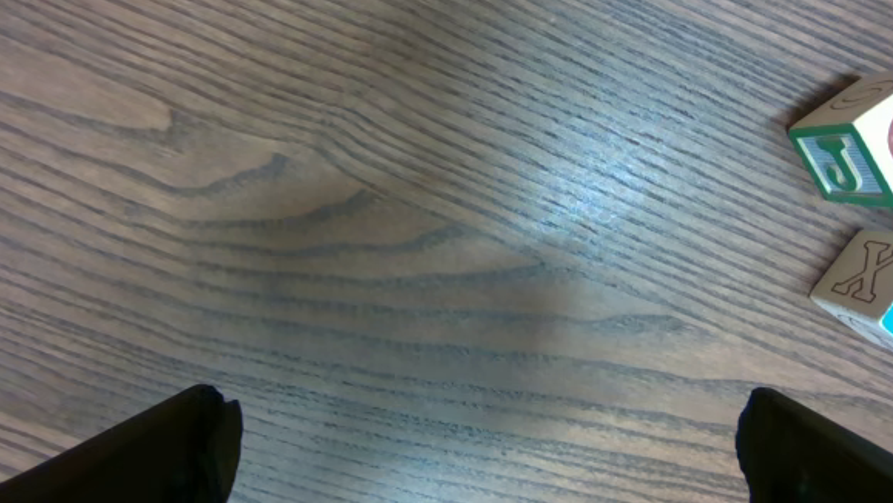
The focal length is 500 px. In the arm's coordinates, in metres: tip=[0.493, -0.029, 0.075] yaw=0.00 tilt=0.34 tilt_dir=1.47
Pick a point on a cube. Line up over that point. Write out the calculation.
Cube: pixel (878, 142)
Spot straight below the gripper: (460, 310)
Gap right in the picture ≈ 0.115 m
Gap up in the picture ≈ 0.056 m
Picture right, in the arm's axes = (cos(yaw), sin(yaw)) = (cos(0.00), sin(0.00)) = (1.000, 0.000)
Picture up, in the arm's axes = (-sin(yaw), cos(yaw)) = (0.000, 1.000)
Move = gap right * picture right + gap up * picture up = 0.115 * (1.000, 0.000) + 0.056 * (0.000, 1.000) = (0.115, 0.056) m
Goal = tip + move = (0.493, -0.029) + (0.115, 0.056) = (0.608, 0.027) m
Length of the move = sqrt(0.115^2 + 0.056^2) = 0.128 m
Already lined up (within 0.02 m)? 0.128 >= 0.02, so no
